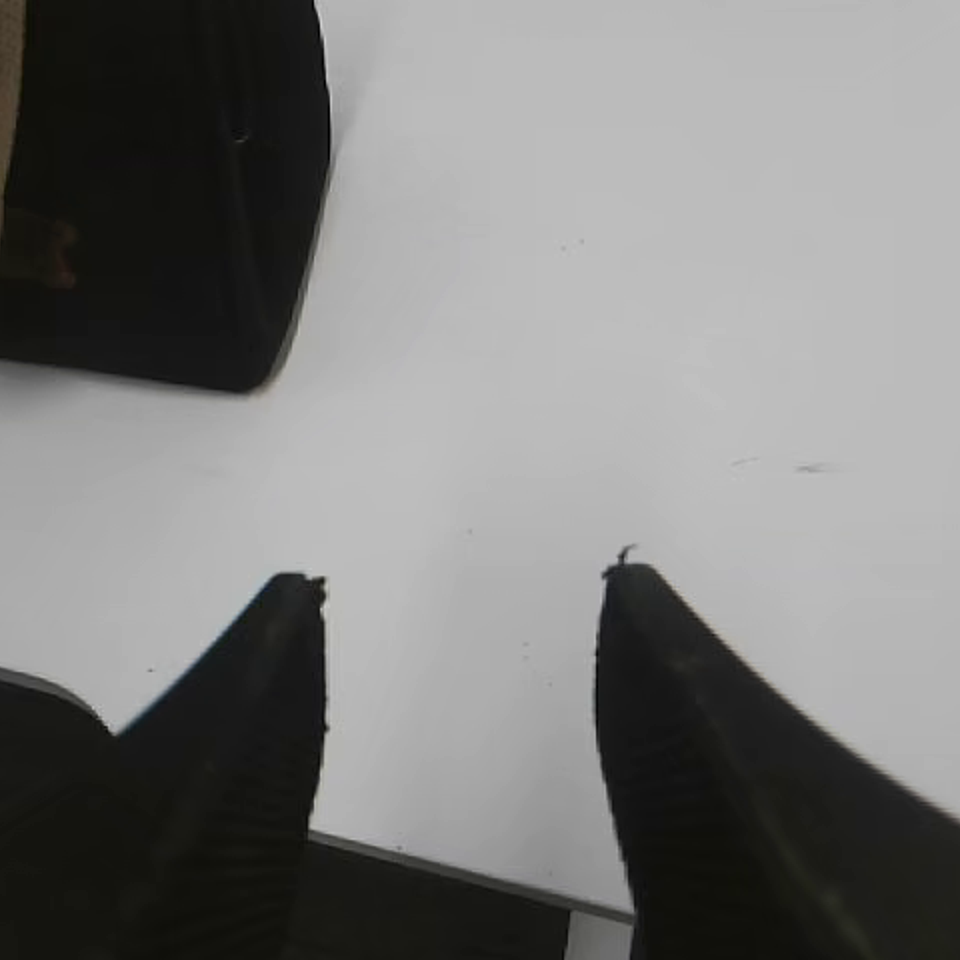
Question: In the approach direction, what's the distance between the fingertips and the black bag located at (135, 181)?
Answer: 23.9 cm

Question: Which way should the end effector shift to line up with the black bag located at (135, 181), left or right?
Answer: left

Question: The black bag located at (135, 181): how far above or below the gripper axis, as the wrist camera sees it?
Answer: up by 1.7 cm

